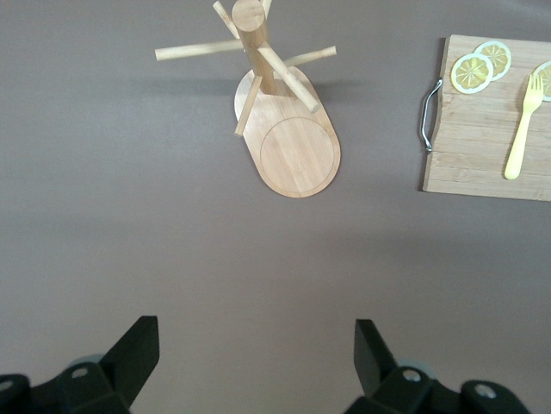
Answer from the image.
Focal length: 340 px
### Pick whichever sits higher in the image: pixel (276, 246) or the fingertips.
pixel (276, 246)

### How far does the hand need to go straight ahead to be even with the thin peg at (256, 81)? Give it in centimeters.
around 24.8 centimeters

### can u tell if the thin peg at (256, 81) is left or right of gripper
left

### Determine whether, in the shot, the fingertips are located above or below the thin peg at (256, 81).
below

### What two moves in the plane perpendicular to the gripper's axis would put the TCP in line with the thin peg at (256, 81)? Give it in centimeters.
1.5 centimeters left / 19.4 centimeters up

